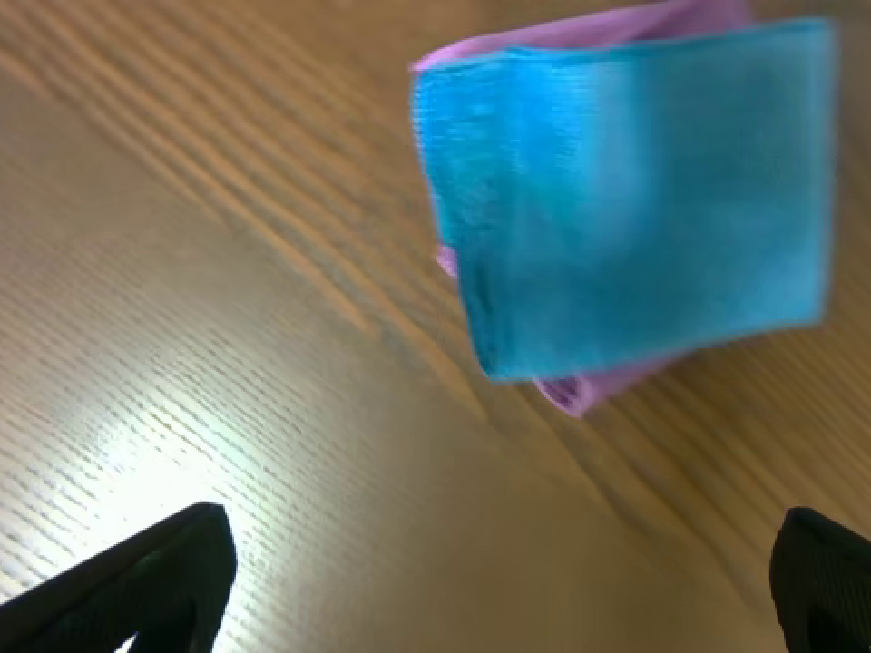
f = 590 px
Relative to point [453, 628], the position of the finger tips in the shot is higher.
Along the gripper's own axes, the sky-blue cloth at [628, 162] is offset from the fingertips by 2 inches to the right, 1 inch up and 5 inches forward.
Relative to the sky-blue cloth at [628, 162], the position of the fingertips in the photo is lower.
